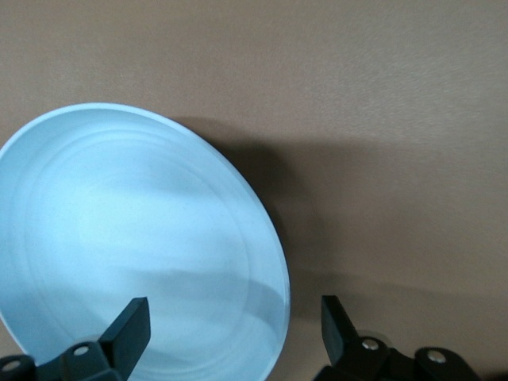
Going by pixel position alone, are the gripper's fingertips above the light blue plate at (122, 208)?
No
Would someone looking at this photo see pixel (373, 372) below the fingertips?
Yes
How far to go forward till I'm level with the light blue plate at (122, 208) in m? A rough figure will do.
About 0.04 m
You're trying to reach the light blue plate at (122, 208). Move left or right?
Left
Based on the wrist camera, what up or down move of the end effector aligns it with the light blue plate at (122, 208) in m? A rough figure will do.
Up by 0.05 m
